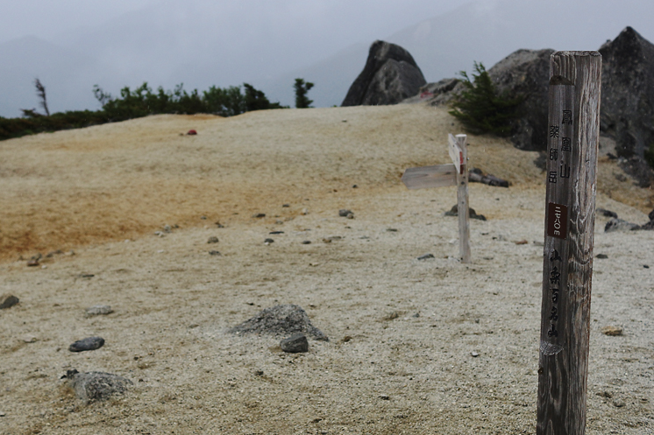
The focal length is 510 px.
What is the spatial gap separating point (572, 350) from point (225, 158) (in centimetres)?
1312

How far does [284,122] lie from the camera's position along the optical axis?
1921 centimetres

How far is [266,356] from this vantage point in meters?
3.82

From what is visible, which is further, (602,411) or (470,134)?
(470,134)

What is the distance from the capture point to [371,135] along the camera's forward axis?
17.0 m

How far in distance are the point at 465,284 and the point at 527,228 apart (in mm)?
3671

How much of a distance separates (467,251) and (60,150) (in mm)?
13684

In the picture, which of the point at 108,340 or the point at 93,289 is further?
the point at 93,289

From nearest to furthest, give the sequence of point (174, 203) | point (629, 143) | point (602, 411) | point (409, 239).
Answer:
point (602, 411), point (409, 239), point (174, 203), point (629, 143)

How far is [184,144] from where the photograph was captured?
622 inches

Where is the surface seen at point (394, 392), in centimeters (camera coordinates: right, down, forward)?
(43, 112, 330)

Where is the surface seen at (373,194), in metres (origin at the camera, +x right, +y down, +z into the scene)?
(1.07, -0.53, 11.94)

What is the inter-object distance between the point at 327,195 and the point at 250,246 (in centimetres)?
447

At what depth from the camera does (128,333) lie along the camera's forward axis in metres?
4.51

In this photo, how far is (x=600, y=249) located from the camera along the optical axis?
703 cm

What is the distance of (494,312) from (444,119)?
14.6 m

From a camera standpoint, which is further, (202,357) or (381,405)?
(202,357)

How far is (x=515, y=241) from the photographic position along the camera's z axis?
7.65 metres

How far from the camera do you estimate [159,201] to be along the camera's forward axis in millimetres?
10817

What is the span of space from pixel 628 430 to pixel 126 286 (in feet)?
16.9

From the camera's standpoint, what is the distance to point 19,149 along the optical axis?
16.1 metres

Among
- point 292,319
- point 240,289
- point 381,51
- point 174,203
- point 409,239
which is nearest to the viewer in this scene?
point 292,319

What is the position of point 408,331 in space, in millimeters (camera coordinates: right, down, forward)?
(680, 946, 4288)
